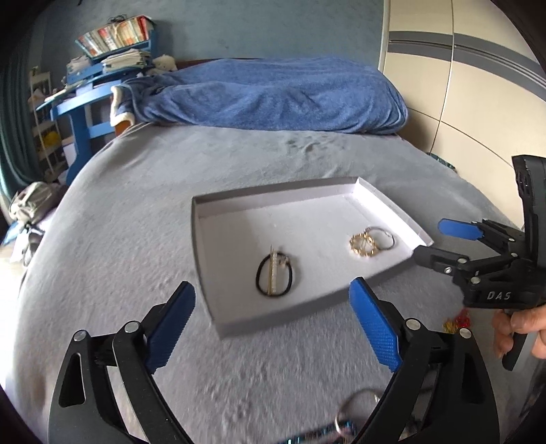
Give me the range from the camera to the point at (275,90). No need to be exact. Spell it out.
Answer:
Seventy-six centimetres.
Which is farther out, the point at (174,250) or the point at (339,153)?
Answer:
The point at (339,153).
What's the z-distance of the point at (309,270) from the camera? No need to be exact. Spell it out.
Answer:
Twenty-four centimetres.
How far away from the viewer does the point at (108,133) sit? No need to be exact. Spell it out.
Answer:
One hundred fourteen centimetres.
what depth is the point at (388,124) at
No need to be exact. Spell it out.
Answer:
Eighty centimetres.
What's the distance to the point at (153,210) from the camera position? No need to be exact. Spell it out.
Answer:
Thirty centimetres.
